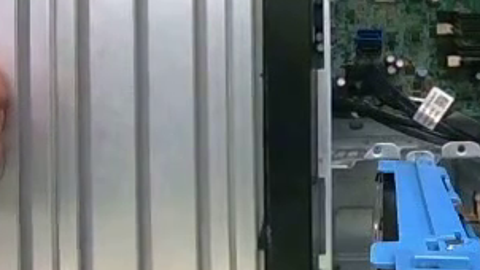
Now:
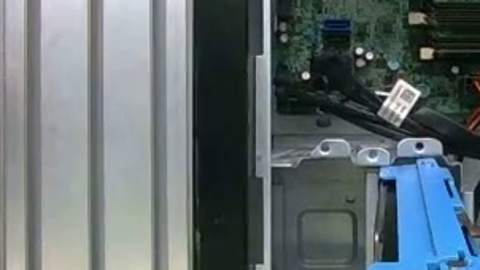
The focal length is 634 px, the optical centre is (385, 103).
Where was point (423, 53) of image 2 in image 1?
[450, 60]
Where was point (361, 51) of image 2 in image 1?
[392, 59]
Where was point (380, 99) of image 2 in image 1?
[415, 104]
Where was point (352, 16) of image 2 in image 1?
[382, 26]
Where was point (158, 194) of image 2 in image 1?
[201, 193]
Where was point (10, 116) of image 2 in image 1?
[62, 121]
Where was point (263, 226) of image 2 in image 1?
[324, 220]
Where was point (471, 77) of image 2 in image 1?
out of view
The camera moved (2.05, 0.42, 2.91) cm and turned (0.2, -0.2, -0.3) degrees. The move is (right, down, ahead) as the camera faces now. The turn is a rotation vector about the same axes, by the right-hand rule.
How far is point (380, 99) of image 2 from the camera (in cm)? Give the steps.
In image 1: (415, 104)
Lens distortion: small
Corrected for the turn = (415, 104) rotated by (-0.2, 0.2, 0.3) degrees = (417, 106)
Shift in x = 417 - 380 = 37 px
Pixels from centre = 417 - 385 = 32 px
Depth = (focal length · move right - pixels from centre · move ahead) / shift = (634 · 2.05 - 32 · 2.91) / 37 = (1299.7 - 93.12) / 37 = 1206.58 / 37 = 32.6 cm
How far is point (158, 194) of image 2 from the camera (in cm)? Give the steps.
In image 1: (201, 193)
Lens distortion: small
Corrected for the turn = (201, 193) rotated by (-0.2, 0.2, 0.3) degrees = (203, 194)
Shift in x = 203 - 158 = 45 px
Pixels from centre = 203 - 385 = -182 px
Depth = (focal length · move right - pixels from centre · move ahead) / shift = (634 · 2.05 - (-182) · 2.91) / 45 = (1299.7 - (-529.62)) / 45 = 1829.32 / 45 = 40.7 cm
